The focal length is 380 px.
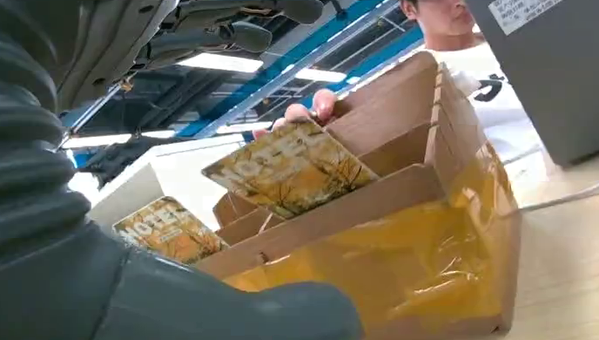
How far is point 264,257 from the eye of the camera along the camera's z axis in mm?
186

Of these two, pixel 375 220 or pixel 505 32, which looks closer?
pixel 375 220

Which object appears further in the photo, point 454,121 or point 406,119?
point 406,119

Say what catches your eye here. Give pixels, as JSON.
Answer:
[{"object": "cards", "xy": [291, 167]}]

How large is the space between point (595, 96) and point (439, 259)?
0.245 m

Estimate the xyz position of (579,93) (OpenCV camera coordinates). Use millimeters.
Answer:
(225, -61, 280)

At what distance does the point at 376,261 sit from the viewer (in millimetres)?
154

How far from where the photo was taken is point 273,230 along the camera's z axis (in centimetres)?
18.0

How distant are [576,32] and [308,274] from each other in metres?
0.274

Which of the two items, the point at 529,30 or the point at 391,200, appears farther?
the point at 529,30

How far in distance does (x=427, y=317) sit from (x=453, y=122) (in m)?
0.097

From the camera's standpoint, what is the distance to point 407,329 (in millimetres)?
154

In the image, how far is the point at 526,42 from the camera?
0.281m

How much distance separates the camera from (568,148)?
0.298 meters

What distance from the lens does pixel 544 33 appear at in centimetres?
27.4

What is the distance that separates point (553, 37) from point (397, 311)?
256 millimetres

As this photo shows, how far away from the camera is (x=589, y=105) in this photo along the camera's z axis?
0.280 metres

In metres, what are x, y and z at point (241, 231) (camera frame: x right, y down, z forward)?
(-0.034, 0.037, 0.229)
